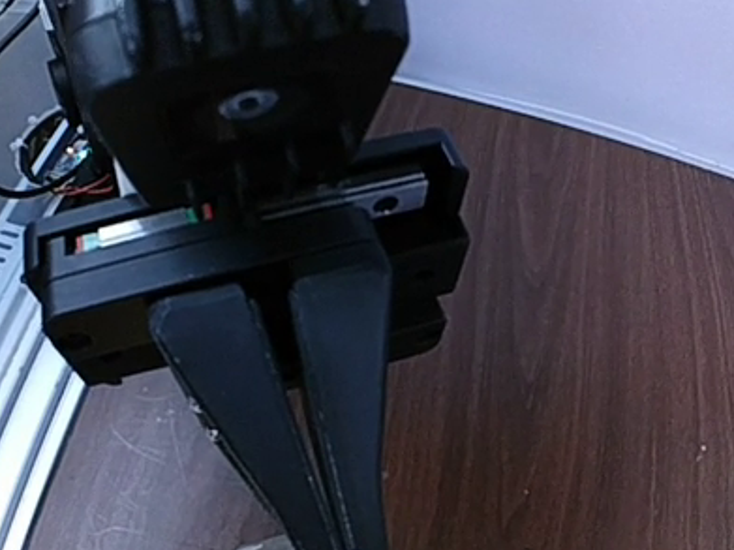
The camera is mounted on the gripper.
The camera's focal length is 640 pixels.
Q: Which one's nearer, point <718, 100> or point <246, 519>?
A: Point <246, 519>.
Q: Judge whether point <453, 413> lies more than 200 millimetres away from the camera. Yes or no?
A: Yes.
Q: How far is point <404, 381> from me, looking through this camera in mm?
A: 401 millimetres.
